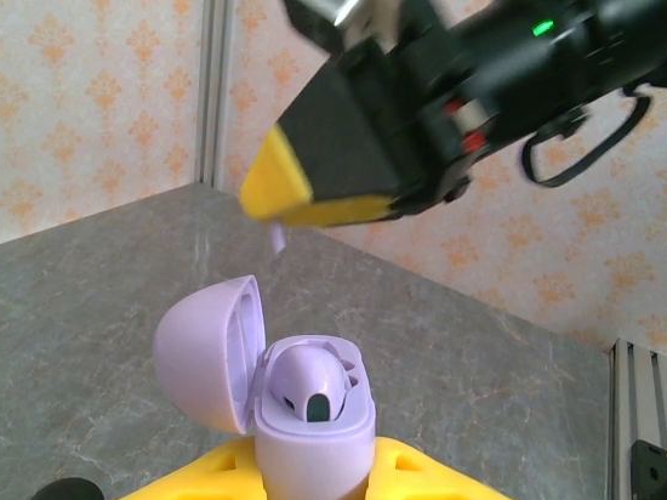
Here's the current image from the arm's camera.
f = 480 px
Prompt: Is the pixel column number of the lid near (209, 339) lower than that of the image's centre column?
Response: yes

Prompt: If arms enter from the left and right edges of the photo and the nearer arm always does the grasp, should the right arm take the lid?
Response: no

